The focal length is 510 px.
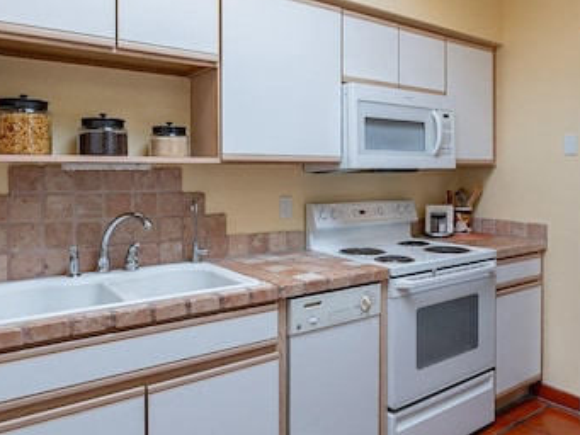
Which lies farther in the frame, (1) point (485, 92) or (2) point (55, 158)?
(1) point (485, 92)

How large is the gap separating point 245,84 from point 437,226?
1518 millimetres

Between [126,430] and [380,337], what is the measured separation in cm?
99

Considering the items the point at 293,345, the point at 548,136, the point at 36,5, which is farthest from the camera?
the point at 548,136

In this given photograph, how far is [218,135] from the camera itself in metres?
1.93

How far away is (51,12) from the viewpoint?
1.59 meters

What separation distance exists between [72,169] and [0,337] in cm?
77

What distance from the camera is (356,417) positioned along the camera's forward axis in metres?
2.04

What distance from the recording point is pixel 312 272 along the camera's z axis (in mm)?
1973

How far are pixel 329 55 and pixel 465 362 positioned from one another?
5.03 feet

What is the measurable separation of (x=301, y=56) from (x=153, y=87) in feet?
2.02

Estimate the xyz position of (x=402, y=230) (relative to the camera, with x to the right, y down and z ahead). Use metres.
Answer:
(0.65, 0.07, 2.89)

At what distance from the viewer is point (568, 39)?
2525 millimetres

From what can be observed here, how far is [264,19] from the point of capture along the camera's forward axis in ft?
6.51

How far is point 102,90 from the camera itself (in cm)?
199

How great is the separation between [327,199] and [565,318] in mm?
1435

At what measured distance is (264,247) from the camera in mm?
2418

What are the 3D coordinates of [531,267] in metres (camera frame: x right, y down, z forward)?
(1.31, 0.27, 2.69)

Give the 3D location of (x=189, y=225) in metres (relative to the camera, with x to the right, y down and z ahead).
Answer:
(-0.42, 0.02, 2.22)

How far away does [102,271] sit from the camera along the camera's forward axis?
1.99m

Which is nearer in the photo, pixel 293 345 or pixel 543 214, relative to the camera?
pixel 293 345

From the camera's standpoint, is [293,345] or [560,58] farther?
[560,58]

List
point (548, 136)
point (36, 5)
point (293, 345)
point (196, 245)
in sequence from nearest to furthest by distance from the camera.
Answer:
point (36, 5)
point (293, 345)
point (196, 245)
point (548, 136)
